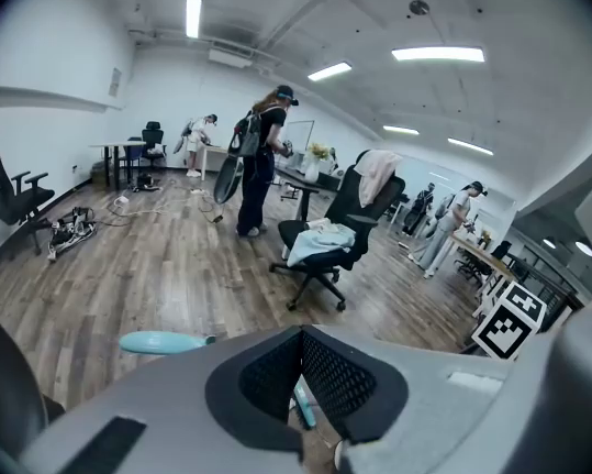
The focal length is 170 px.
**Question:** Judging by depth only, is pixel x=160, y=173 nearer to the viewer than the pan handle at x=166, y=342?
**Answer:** No

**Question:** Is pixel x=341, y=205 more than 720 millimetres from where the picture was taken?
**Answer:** Yes

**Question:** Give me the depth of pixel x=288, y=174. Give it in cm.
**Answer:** Around 147.1 centimetres

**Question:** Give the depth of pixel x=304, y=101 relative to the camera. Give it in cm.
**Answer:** Around 395.9 centimetres

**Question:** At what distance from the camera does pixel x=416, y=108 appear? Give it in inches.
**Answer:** Around 136.8 inches

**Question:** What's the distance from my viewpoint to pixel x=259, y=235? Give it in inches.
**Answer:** Around 73.8 inches

